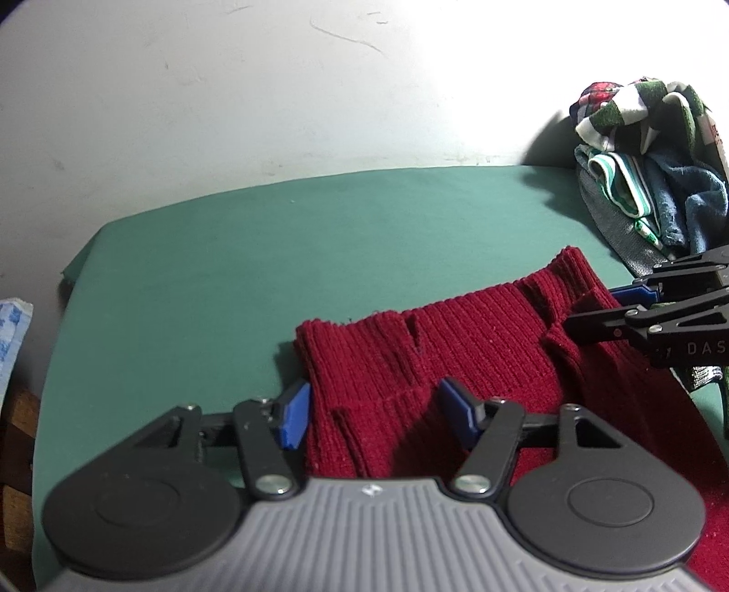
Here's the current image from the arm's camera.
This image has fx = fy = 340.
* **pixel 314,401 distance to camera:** 0.14 m
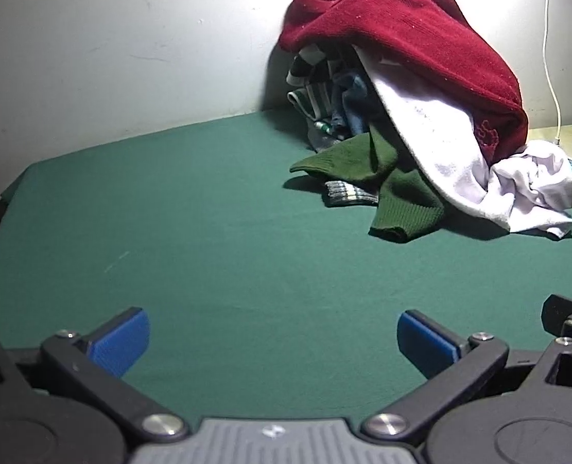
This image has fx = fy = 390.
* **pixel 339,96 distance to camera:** 0.50 m
